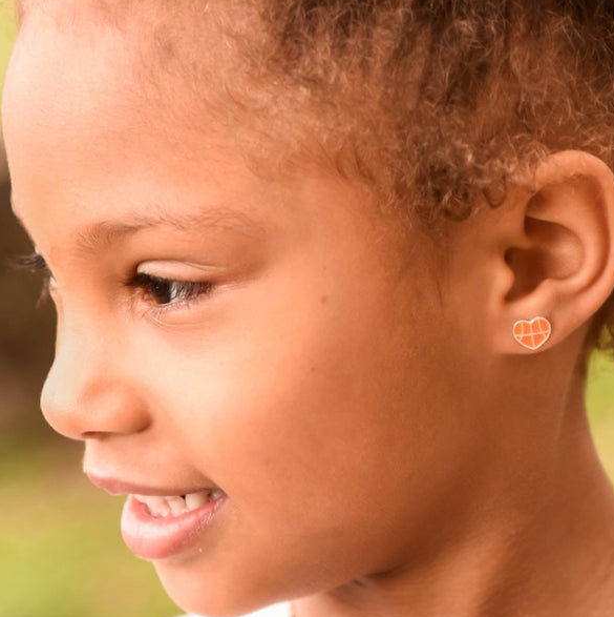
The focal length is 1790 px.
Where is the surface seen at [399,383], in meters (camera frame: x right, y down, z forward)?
(0.07, 0.05, 1.30)

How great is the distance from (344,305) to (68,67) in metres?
0.26

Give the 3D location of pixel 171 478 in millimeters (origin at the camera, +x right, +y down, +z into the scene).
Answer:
(-99, 124, 1318)

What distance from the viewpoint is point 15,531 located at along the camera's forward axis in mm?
4506

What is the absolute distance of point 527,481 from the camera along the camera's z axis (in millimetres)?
1427

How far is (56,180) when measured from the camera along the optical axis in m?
1.29

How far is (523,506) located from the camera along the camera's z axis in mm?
1433

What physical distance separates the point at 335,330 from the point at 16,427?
3.72 meters

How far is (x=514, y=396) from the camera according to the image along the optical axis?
54.4 inches

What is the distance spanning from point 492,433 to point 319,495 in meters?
0.16

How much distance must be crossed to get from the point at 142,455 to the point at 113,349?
8 cm

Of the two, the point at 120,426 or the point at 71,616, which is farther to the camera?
the point at 71,616

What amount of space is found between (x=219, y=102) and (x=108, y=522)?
3330mm

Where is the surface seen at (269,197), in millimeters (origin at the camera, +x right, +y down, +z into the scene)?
(-26, -78, 1252)

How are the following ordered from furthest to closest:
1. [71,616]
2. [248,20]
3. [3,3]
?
1. [71,616]
2. [3,3]
3. [248,20]

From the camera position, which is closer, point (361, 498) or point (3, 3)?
point (361, 498)

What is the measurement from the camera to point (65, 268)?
132 cm

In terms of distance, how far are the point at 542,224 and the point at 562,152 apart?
0.07 metres

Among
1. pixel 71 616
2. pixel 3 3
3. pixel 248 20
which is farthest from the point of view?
pixel 71 616

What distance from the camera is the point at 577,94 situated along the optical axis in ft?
4.28

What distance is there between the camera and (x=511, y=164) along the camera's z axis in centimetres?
127

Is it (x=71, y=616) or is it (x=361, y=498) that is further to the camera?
(x=71, y=616)

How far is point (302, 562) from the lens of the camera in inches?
52.8
